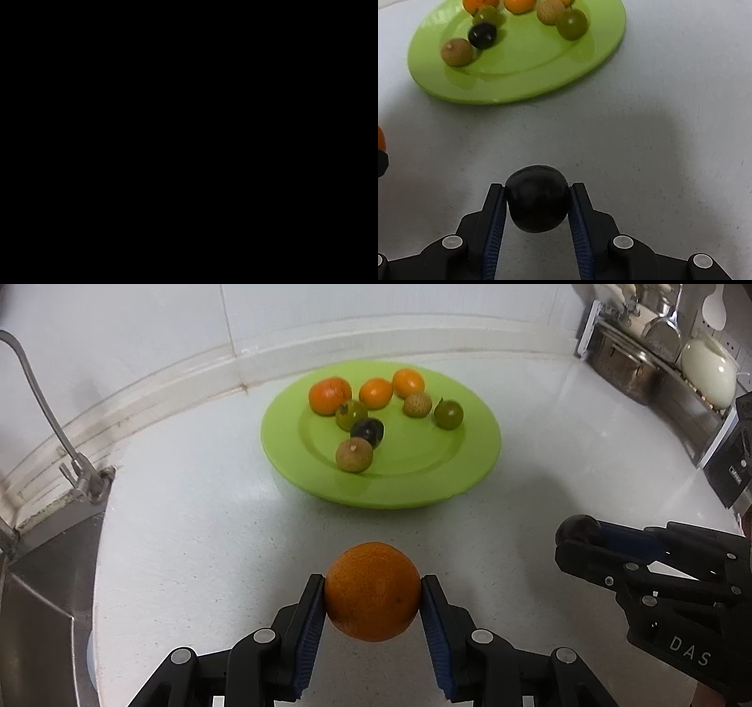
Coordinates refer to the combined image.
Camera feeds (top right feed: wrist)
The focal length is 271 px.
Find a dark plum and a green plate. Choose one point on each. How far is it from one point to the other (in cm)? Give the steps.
Dark plum: pixel (537, 197), depth ≈ 10.4 cm
Green plate: pixel (589, 66), depth ≈ 18.9 cm
Difference across the image ≈ 7.8 cm
Depth difference = 18.9 - 10.4 = 8.5 cm
Distance = √(difference across the image² + depth difference²) = √(7.8² + 8.5²) = 11.5 cm
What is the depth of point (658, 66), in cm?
20.4
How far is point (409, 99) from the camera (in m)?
0.230
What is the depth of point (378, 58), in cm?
28.7
